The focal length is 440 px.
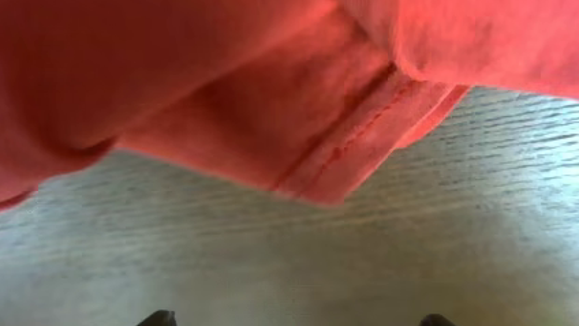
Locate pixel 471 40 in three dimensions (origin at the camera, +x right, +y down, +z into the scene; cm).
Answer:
(4.2, -2.8, 10.1)

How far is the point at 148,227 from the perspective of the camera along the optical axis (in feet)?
0.51

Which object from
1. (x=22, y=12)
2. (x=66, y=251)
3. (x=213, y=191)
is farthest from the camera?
(x=66, y=251)

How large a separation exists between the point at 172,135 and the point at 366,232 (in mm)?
70

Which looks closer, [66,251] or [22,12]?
[22,12]

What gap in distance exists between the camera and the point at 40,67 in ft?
0.38

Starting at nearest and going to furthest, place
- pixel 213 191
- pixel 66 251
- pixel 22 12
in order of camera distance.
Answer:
1. pixel 22 12
2. pixel 213 191
3. pixel 66 251

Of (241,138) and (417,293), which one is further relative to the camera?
(417,293)

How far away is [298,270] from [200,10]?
0.10 meters

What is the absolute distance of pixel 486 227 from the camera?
14.2cm

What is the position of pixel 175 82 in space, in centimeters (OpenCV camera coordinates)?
(-2.9, -2.1, 11.4)

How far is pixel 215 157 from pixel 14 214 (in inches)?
3.31

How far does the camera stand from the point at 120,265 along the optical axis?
0.17m

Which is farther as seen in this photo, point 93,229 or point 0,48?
point 93,229

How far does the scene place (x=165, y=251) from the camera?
0.16m

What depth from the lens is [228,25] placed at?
0.347ft

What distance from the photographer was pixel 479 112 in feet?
0.40

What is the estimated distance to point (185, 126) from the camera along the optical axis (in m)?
0.12

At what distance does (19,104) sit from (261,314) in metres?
0.11

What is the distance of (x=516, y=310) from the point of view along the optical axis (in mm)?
160

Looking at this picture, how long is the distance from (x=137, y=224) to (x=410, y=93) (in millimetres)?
102

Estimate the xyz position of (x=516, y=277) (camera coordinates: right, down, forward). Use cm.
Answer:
(7.9, 4.0, 15.2)

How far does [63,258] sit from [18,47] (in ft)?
0.28
